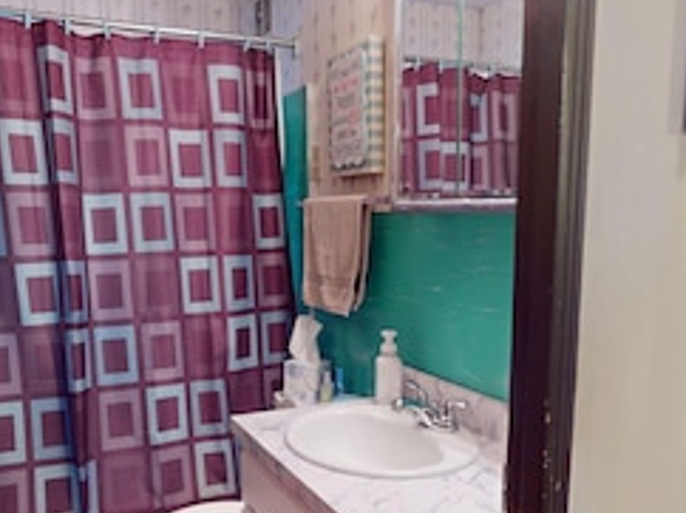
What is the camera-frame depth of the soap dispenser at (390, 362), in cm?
184.3
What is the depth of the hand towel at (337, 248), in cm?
201.0
